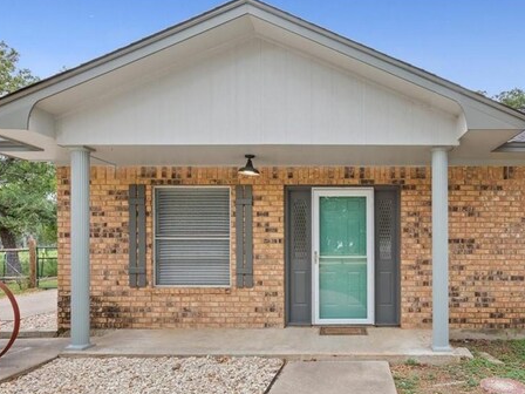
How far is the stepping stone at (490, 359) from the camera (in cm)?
473.4
